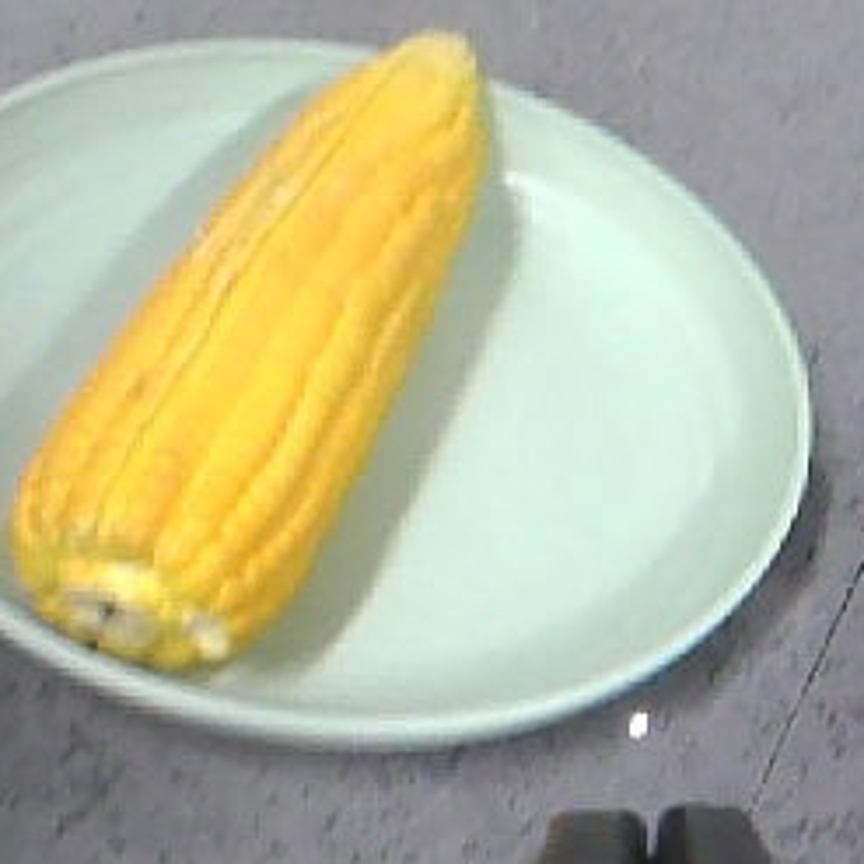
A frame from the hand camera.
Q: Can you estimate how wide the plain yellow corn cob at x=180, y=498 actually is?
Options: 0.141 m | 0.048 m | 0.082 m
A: 0.048 m
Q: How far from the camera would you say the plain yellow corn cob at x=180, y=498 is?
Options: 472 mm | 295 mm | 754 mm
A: 295 mm
